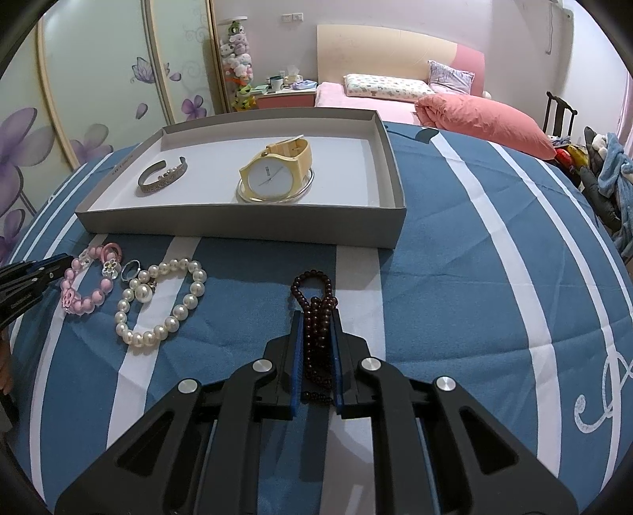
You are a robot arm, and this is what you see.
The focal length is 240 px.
Question: Compared with the surface at (358, 235), is the surface at (278, 105) farther from the camera? True or false?
Answer: True

Question: Find the real distance, not the image one, between the surface at (229, 387) and the surface at (353, 228). A rough figure will do.
Answer: Roughly 4in.

Question: how far behind the surface at (420, 252), depth-wise, is the surface at (225, 56)? A rough figure will do.
Answer: Close to 48in.

Question: Is the camera more than 1.2in away from the surface at (229, 387)? True or false?
Answer: True

Question: Find the real distance, not the image one, between the surface at (225, 56) and the surface at (420, 252). A rough figure will do.
Answer: It's about 85in.

Question: Is the surface at (353, 228) out past 10in from the camera? True or false?
Answer: False

